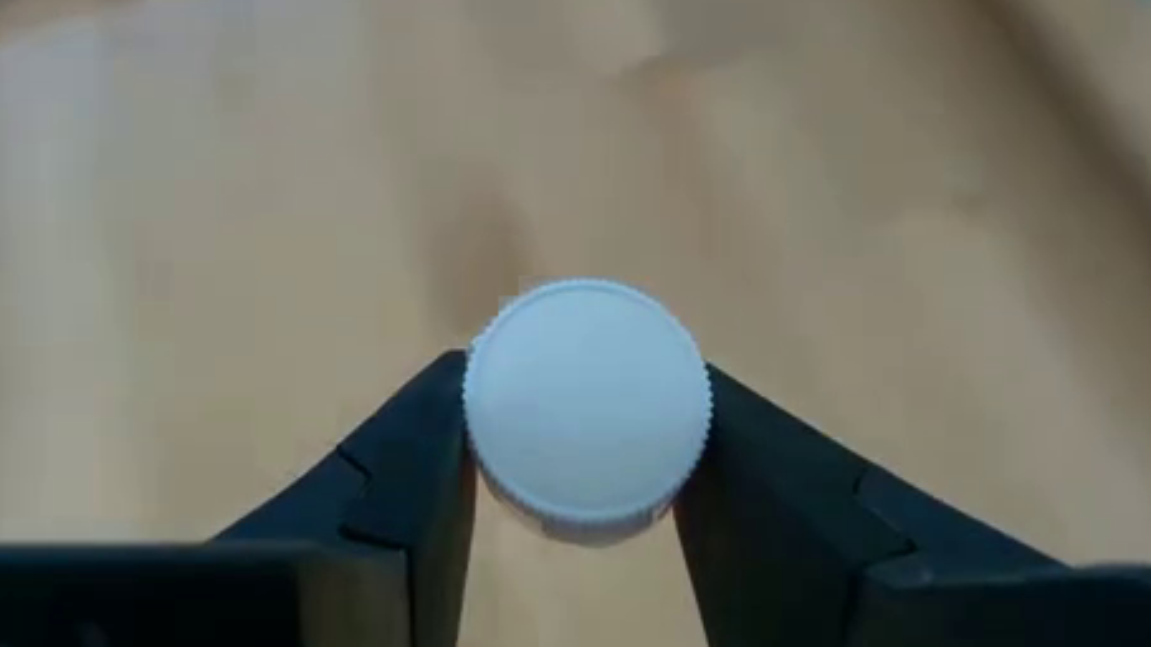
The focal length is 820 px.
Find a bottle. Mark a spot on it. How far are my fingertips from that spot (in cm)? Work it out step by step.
Where the fingertips would meet: at (581, 396), depth ≈ 11.0 cm
Bottle: at (588, 410), depth ≈ 8.6 cm
Ahead = object depth - fingertip depth = 8.6 - 11.0 = -2.4 cm
Right of the fingertips ≈ -0.1 cm
Down from the fingertips ≈ -0.3 cm
Distance = sqrt(ahead^2 + right^2 + down^2) = sqrt((-2.4)^2 + (-0.1)^2 + (-0.3)^2) = 2.4 cm
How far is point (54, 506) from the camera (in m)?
0.348
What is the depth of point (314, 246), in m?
0.381
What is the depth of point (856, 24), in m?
0.387
